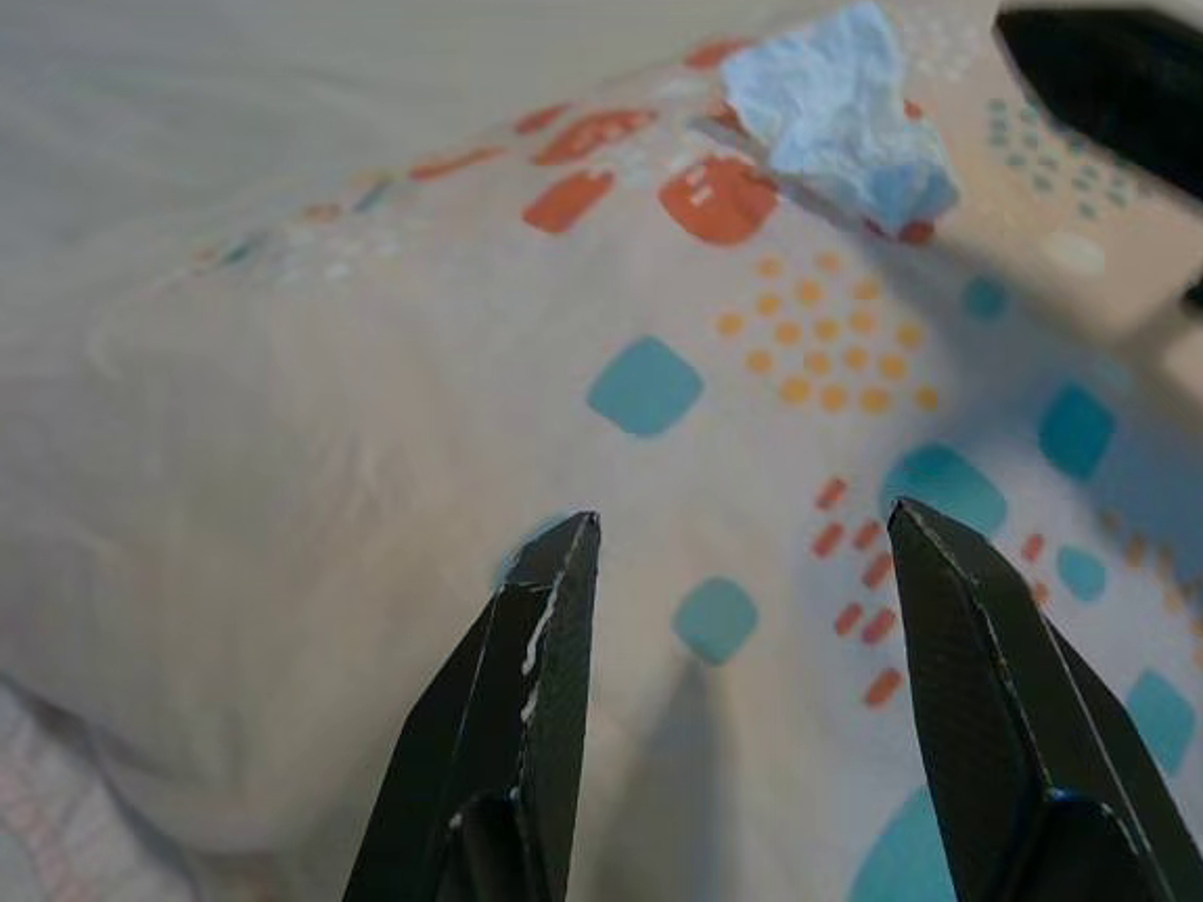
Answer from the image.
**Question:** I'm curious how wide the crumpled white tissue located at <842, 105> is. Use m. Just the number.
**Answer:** 0.041

